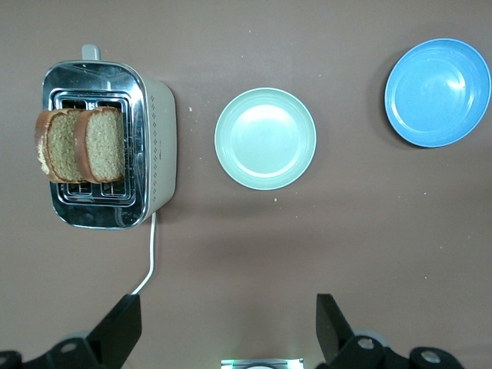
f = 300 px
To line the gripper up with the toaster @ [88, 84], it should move 22 centimetres to the left and 19 centimetres up.
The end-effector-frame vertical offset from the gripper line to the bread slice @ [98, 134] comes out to 11 centimetres up.
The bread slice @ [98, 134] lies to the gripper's left.
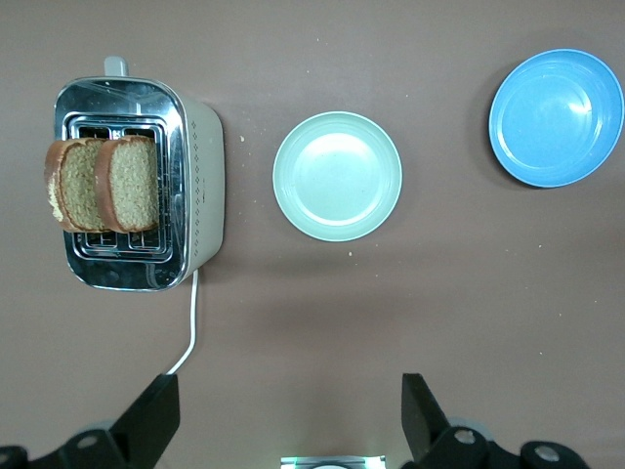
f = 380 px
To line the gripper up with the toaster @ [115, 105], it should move 21 centimetres to the left and 19 centimetres up.
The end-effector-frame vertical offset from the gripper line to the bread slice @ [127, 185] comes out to 10 centimetres up.
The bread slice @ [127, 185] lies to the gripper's left.
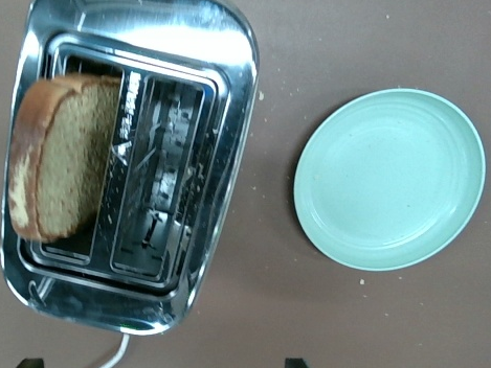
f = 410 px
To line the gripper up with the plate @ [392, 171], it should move 23 centimetres to the right and 8 centimetres up.
